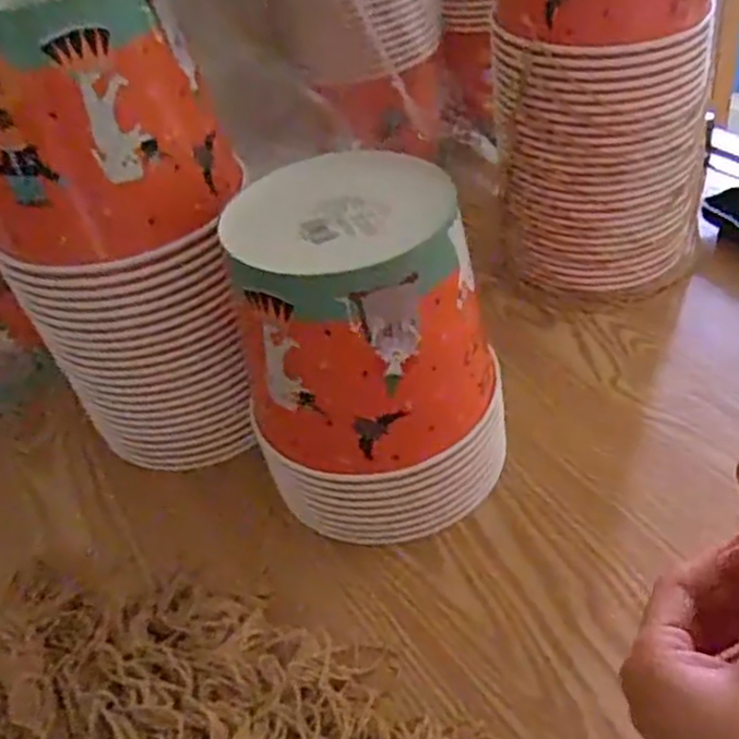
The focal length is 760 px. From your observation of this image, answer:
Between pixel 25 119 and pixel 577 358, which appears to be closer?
pixel 25 119

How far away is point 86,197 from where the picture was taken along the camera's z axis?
0.438 metres

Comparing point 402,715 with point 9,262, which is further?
point 9,262

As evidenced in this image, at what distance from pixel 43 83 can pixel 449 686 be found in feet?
1.223

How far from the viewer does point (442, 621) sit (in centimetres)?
43.1

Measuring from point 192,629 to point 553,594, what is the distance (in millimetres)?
204

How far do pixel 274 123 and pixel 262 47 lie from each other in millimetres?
66

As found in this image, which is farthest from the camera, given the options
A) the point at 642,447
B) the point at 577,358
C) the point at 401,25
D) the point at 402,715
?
the point at 401,25

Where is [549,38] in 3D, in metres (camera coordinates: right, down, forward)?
(0.123, -0.224, 0.512)

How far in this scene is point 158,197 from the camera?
45.0cm

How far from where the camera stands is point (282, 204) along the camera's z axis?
0.443 m

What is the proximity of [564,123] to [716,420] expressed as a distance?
0.240 meters

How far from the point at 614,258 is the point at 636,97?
0.127 m

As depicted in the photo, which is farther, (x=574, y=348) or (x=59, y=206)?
(x=574, y=348)

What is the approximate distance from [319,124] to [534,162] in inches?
9.45

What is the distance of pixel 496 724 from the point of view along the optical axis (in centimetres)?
38.0

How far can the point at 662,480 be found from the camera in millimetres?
481

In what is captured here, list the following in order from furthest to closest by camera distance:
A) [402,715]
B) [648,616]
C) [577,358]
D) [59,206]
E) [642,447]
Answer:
[577,358] → [642,447] → [59,206] → [402,715] → [648,616]

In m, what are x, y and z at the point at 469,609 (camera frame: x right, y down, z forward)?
(0.059, 0.140, 0.432)

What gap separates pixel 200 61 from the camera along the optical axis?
0.702 m

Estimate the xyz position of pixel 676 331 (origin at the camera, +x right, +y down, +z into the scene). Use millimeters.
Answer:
(243, -30, 580)

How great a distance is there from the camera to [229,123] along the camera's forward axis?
2.383 feet

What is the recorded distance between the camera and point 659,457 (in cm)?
49.6
